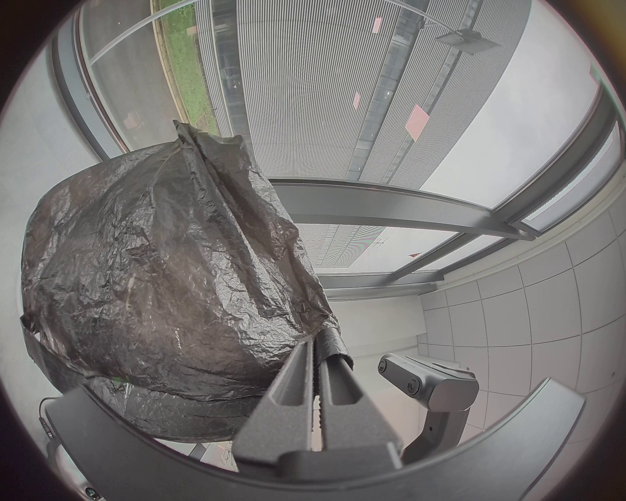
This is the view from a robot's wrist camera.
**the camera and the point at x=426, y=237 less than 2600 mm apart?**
yes

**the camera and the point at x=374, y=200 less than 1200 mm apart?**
yes

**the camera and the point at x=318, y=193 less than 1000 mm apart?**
yes

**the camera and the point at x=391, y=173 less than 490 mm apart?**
no

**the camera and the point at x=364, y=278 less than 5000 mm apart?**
yes

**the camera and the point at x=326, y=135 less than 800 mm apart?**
yes

